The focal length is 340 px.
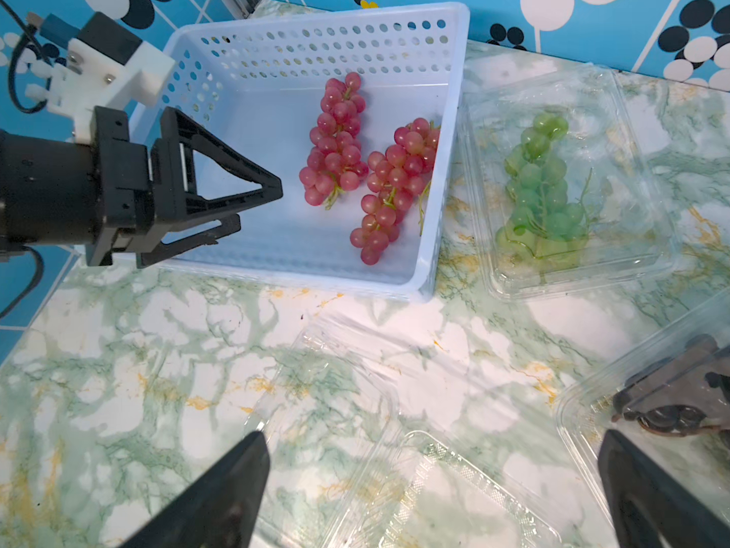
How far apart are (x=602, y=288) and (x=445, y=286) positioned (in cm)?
13.3

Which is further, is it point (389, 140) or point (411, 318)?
point (389, 140)

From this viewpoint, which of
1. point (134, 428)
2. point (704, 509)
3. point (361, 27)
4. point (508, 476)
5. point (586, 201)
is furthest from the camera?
point (134, 428)

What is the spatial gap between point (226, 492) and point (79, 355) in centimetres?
43.6

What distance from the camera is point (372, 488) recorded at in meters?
0.281

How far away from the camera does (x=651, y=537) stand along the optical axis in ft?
0.208

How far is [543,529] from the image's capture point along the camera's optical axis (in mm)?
230

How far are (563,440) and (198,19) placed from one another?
0.671 metres

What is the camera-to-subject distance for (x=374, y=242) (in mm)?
316

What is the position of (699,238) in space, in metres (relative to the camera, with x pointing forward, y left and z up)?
(0.238, -0.280, 0.027)

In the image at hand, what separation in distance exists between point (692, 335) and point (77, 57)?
465 millimetres

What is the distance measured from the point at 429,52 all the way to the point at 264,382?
34.2 centimetres

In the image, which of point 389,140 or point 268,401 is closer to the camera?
point 268,401

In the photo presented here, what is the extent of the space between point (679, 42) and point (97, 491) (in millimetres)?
678

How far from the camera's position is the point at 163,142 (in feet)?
0.713

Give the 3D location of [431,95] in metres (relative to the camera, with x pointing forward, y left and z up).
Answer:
(0.364, -0.077, 0.187)

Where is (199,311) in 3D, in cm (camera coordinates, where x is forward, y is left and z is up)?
(39.5, 16.8, -3.5)

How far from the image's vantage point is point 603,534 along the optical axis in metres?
0.216

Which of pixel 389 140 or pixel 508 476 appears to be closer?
pixel 508 476

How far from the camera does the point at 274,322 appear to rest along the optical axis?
0.358 meters

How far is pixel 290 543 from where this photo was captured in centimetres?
29.3

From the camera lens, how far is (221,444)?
1.117ft

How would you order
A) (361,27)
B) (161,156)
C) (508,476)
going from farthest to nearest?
(361,27) > (508,476) > (161,156)
